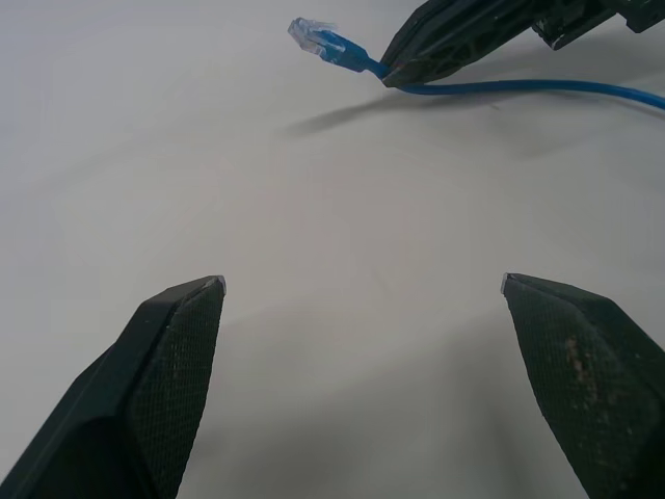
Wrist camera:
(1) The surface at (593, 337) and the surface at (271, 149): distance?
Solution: 16.2 cm
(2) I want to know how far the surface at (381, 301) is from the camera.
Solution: 14.7 cm
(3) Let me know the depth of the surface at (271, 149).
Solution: 19.7 cm
